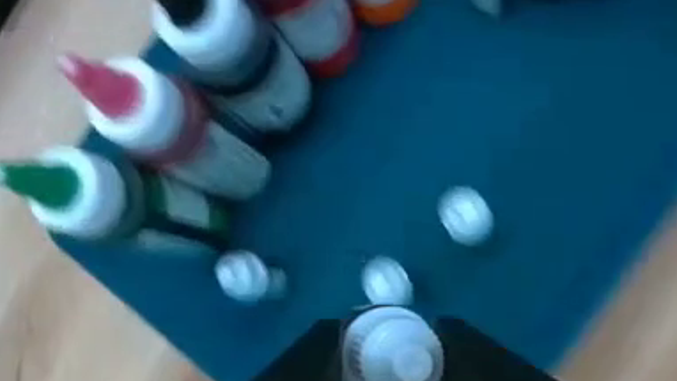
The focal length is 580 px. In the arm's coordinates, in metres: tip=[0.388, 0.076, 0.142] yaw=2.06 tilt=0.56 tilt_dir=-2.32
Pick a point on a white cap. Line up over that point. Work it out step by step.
White cap: at (389, 334)
Where the gripper would land: (393, 346)
Gap right in the image: about 0.001 m
Gap up in the image: about 0.002 m
Image right, in the arm's axes = (cos(yaw), sin(yaw)) = (cos(2.06), sin(2.06)) = (-0.470, 0.883)
Image up, in the arm's axes = (-sin(yaw), cos(yaw)) = (-0.883, -0.470)
Move = gap right * image right + gap up * image up = 0.001 * (-0.470, 0.883) + 0.002 * (-0.883, -0.470) = (-0.002, 0.000) m
New position = tip + move = (0.388, 0.076) + (-0.002, 0.000) = (0.386, 0.076) m
Length of the move = sqrt((-0.002)^2 + 0.000^2) = 0.002 m
Lined up before moving (within 0.02 m)? 0.002 < 0.02, so yes
